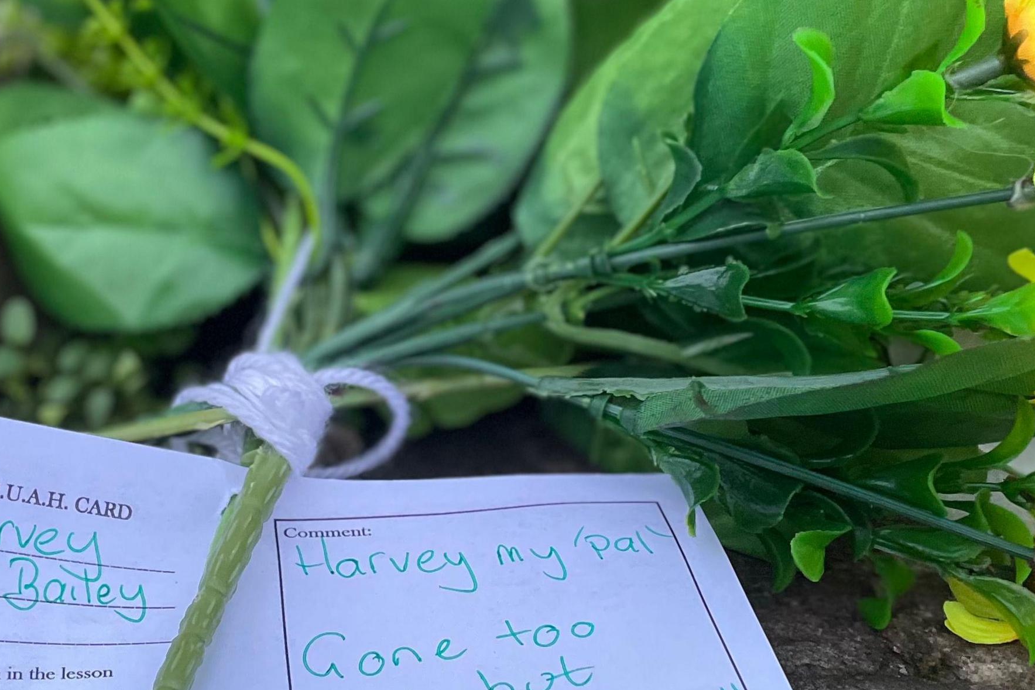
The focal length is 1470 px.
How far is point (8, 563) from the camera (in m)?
0.205
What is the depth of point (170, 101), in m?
0.274
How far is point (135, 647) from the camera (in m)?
0.204
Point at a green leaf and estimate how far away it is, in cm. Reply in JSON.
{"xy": [1024, 364], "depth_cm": 18.1}
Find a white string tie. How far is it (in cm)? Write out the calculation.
Pixel: (301, 408)
Edges: (177, 392), (402, 436)
Apparent size = √((402 - 177)² + (436 - 392)²) = 229 px
Actual size ≈ 3.4 cm
Distance from the camera = focal length × actual size / apparent size = 1470 × 3.4 / 229 = 21.8 cm
